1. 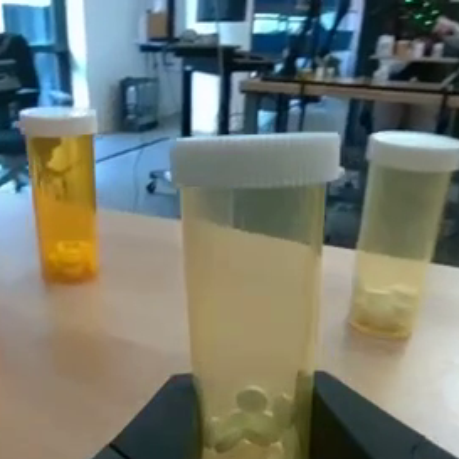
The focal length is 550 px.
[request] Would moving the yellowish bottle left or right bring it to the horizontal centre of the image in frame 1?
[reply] Right
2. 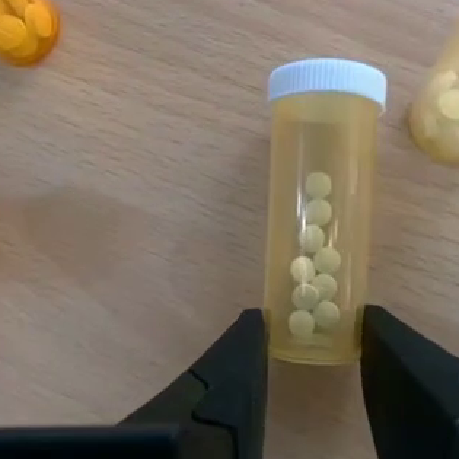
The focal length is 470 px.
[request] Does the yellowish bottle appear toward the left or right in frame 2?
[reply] Right
